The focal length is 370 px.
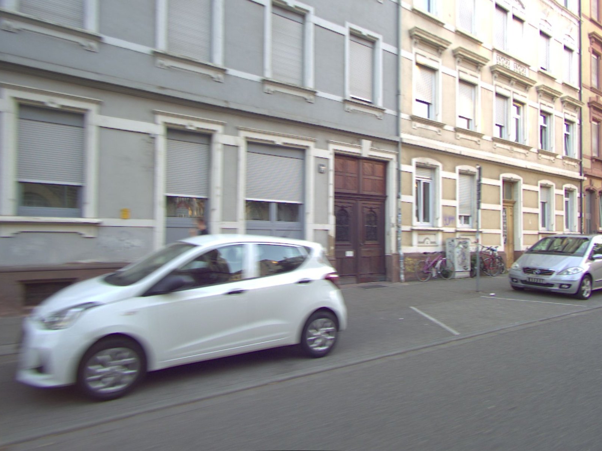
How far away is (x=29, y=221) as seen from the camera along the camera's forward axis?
676 centimetres

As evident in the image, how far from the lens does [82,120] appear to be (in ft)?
24.0

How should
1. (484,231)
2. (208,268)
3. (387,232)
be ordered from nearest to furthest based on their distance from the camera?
(208,268) → (387,232) → (484,231)

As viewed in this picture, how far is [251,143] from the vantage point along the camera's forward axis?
30.9 ft

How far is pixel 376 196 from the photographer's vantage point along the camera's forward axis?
11840mm

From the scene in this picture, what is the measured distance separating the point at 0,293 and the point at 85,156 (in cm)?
279

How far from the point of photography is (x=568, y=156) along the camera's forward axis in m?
18.5

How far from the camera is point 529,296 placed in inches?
364

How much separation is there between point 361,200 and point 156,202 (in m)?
6.12

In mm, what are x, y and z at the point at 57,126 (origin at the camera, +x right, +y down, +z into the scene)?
(-4744, -1851, 7203)

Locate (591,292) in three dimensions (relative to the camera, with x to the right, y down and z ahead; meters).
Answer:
(7.73, 1.72, 9.87)

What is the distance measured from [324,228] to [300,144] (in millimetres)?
2311

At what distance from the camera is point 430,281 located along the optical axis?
11.6 metres

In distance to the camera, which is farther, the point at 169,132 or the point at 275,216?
the point at 275,216

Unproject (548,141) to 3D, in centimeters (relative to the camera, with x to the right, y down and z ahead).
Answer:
(1180, -384, 1775)

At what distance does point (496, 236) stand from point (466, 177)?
9.07 ft

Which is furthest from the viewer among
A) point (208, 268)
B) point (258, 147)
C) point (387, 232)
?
point (387, 232)

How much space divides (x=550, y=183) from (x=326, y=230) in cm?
1344

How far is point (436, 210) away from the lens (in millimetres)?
13077

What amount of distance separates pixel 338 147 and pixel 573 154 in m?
15.3

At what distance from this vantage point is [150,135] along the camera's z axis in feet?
26.0

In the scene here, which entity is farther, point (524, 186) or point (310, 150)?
point (524, 186)

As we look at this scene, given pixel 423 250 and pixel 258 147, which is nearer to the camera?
pixel 258 147
